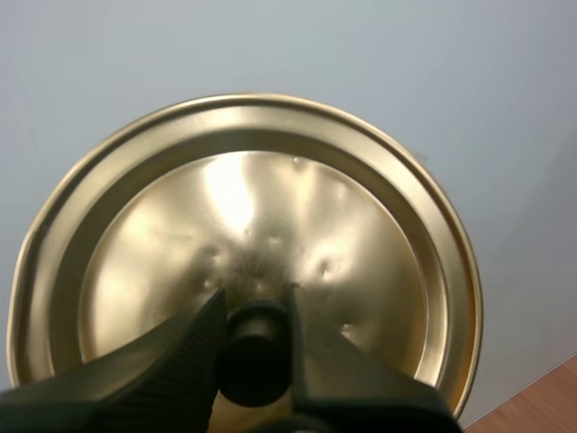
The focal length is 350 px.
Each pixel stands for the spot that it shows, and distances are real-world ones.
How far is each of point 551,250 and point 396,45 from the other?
1.134 ft

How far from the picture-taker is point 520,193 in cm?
40.1

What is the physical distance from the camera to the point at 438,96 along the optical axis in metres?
0.335

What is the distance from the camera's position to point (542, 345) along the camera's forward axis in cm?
53.4

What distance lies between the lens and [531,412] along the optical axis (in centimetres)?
53.3

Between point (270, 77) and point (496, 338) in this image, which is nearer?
point (270, 77)

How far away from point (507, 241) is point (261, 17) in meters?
0.373

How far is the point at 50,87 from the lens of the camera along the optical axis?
0.267m

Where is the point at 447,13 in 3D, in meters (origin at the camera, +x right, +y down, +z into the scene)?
(0.138, -0.182, 0.313)

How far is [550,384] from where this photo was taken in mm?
549

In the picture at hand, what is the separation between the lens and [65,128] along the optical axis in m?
0.278

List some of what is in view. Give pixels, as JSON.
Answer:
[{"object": "gold lid", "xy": [243, 244]}]

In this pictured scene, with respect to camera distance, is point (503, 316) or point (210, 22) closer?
point (210, 22)

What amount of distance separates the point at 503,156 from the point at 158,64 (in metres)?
0.352

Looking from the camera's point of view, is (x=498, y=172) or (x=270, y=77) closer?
(x=270, y=77)

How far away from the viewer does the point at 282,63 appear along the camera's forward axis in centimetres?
29.6

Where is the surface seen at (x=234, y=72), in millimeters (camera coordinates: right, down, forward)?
(-50, -119, 291)

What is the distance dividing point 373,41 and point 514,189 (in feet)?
0.779
